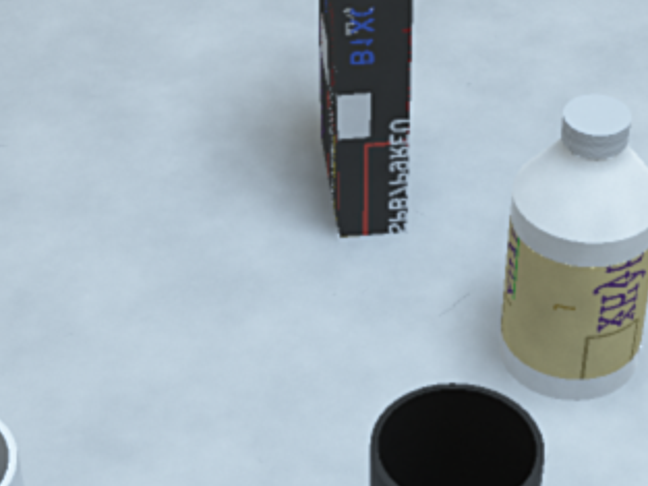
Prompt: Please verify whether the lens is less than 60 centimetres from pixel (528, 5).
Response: no

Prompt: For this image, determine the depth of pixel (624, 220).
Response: I'd say 75.9 centimetres.

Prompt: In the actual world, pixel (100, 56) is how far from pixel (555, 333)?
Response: That's roughly 38.5 centimetres.

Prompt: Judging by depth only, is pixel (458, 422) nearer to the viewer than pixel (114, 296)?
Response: yes

